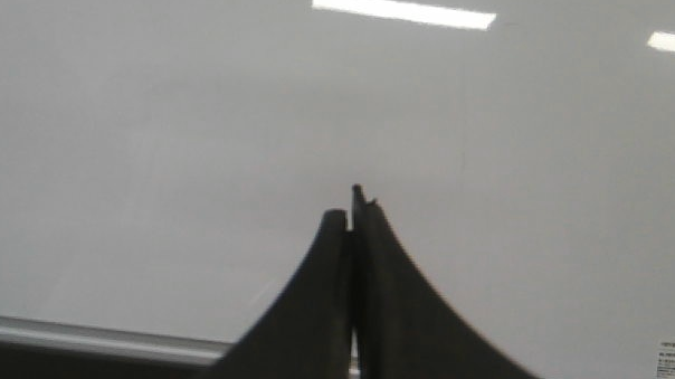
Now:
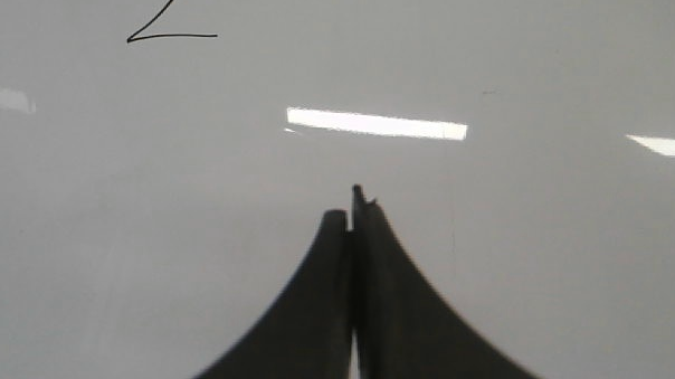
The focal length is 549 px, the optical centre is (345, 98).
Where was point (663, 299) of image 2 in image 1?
[653, 221]
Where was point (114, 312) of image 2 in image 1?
[164, 204]
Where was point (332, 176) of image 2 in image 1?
[358, 97]
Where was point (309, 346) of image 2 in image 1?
on the gripper
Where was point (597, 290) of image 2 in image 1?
[593, 209]
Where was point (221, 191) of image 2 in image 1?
[256, 106]
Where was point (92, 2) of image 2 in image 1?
out of view
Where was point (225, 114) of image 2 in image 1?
[259, 35]
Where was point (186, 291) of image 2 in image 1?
[225, 190]
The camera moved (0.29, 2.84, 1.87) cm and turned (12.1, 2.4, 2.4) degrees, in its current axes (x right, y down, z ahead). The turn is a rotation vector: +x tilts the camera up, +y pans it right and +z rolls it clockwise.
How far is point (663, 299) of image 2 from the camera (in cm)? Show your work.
Same point in image 1: (653, 221)
Lens distortion: small
With the camera's turn undone = (653, 221) rotated by (-12.1, -2.4, -2.4) degrees = (651, 333)
Disparity in y = 333 - 299 = 34 px
Pixels from centre = 333 - 98 = 235 px
Depth = (focal length · move down - pixels from centre · move ahead) / disparity = (549 · 2.84 - 235 · 1.87) / 34 = (1559.16 - 439.45) / 34 = 1119.71 / 34 = 32.9 cm
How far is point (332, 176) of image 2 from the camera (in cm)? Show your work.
Same point in image 1: (358, 97)
Lens distortion: small
With the camera's turn undone = (358, 97) rotated by (-12.1, -2.4, -2.4) degrees = (337, 215)
Disparity in y = 215 - 176 = 39 px
Pixels from centre = 215 - 98 = 117 px
Depth = (focal length · move down - pixels from centre · move ahead) / disparity = (549 · 2.84 - 117 · 1.87) / 39 = (1559.16 - 218.79) / 39 = 1340.37 / 39 = 34.4 cm
